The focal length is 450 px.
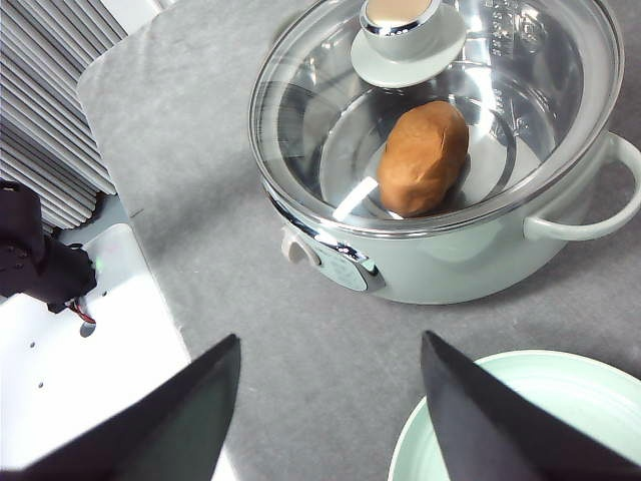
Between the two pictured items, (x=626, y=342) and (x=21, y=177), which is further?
(x=21, y=177)

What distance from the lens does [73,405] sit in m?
0.431

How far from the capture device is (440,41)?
261 millimetres

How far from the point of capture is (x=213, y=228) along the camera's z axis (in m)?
0.475

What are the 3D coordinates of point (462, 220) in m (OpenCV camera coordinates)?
(0.073, -0.010, 0.247)

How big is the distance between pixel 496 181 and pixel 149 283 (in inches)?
13.65

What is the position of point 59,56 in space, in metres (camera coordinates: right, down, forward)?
(-0.773, -0.523, 1.302)

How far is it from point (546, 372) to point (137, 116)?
0.553m

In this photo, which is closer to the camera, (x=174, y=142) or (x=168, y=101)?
(x=174, y=142)

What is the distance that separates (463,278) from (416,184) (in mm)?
72

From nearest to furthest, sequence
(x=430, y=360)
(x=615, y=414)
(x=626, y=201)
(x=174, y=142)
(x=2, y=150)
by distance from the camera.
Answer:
1. (x=430, y=360)
2. (x=615, y=414)
3. (x=626, y=201)
4. (x=174, y=142)
5. (x=2, y=150)

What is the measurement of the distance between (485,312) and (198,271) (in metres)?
0.275

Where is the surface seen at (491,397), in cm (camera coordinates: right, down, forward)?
(3.2, 3.1, 8.9)

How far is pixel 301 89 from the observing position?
37.7 cm

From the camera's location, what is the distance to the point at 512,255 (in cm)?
28.4

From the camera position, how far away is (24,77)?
126.6 centimetres

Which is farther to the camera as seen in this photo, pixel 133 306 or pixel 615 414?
pixel 133 306

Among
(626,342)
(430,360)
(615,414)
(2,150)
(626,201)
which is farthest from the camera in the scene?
(2,150)

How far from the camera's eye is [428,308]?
1.214 ft

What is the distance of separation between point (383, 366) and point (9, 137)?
141.5 cm

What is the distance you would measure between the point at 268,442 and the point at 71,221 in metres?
1.490

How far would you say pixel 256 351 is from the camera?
39.9cm

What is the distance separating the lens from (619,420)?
0.292 m
